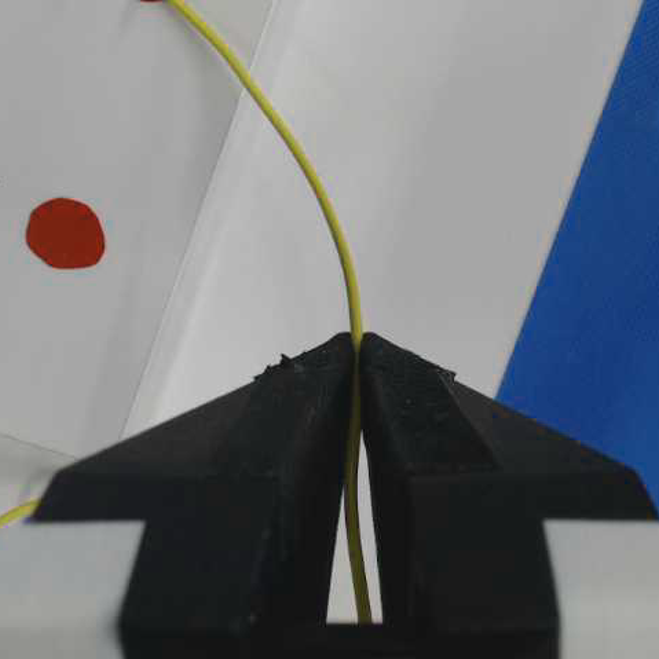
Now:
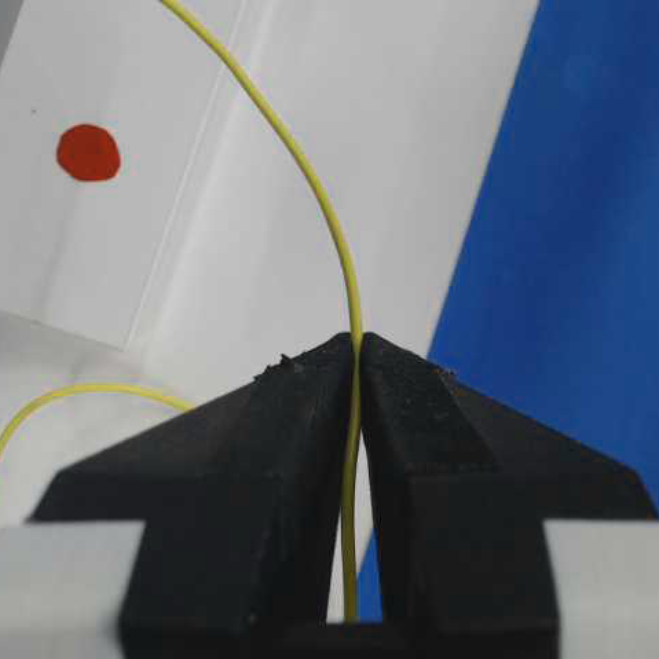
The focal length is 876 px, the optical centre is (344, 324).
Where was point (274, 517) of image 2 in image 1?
on the gripper
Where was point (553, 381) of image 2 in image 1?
hidden
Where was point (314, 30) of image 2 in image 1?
[346, 65]
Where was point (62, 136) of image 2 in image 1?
[33, 214]
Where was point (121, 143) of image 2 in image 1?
[104, 221]
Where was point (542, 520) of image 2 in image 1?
on the gripper
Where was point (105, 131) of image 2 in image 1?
[85, 205]
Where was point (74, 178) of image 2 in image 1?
[50, 266]
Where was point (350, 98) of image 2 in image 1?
[389, 148]
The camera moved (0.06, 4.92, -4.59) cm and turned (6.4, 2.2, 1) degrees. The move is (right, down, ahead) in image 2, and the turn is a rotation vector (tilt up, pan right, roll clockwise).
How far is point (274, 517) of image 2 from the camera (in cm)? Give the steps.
In image 1: it moves with the camera, so can't triangulate
Depth by eye ≈ 7.1 cm
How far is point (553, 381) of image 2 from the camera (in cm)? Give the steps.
In image 1: hidden, so can't triangulate
Depth by eye ≈ 28.2 cm
